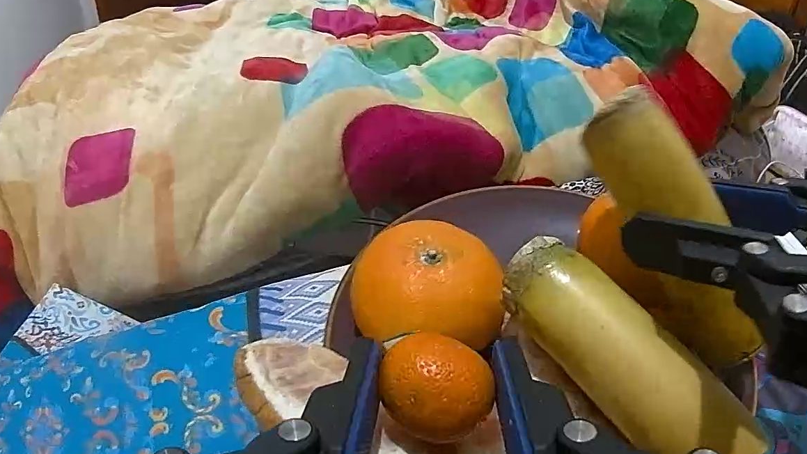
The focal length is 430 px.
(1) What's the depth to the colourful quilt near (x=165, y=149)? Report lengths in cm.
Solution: It's about 33.7 cm away.
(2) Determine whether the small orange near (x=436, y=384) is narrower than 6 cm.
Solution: Yep.
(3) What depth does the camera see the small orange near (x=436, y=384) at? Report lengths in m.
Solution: It's about 0.101 m away.
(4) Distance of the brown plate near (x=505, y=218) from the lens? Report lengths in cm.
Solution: Roughly 23.0 cm from the viewpoint.
